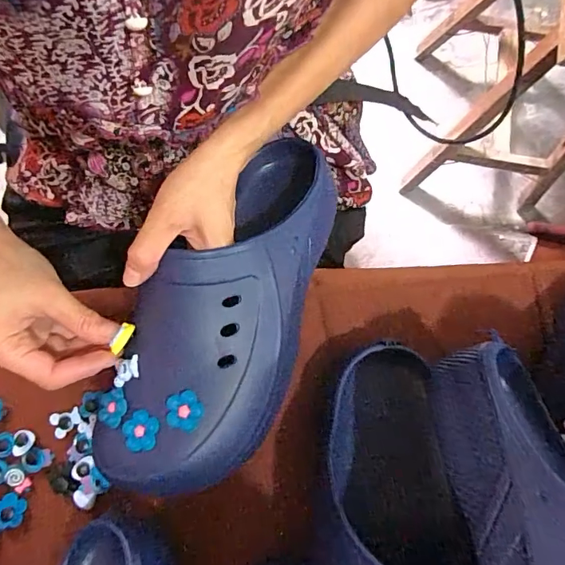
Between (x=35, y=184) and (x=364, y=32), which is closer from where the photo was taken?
(x=364, y=32)

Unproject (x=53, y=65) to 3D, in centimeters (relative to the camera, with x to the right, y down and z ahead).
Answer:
(-14.6, -13.8, 26.6)

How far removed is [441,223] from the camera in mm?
1144

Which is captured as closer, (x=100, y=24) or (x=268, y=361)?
(x=100, y=24)

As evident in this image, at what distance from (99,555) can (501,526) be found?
0.28 metres

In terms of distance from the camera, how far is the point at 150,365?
313mm

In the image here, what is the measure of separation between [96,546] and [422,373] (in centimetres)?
28.2

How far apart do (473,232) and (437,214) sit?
9.3 cm

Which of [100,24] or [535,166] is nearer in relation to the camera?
[100,24]

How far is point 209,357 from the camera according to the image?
0.31 meters

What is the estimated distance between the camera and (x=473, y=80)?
1227 mm

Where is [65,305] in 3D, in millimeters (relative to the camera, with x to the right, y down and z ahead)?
(-152, 16, 309)

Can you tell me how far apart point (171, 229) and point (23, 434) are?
0.771ft

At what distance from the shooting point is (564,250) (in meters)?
0.54

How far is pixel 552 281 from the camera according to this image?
17.23 inches

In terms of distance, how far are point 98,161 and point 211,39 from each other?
0.703 ft

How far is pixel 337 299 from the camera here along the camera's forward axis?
0.42 m

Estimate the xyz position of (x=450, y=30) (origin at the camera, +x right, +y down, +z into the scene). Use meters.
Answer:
(0.398, -0.608, 1.110)

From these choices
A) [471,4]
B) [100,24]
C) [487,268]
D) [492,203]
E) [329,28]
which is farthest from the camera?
[492,203]

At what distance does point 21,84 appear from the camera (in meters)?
0.28

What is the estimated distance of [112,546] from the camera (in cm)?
35.5

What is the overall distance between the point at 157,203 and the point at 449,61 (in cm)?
122.8

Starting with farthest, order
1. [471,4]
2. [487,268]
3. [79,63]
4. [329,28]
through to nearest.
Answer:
[471,4] → [487,268] → [329,28] → [79,63]
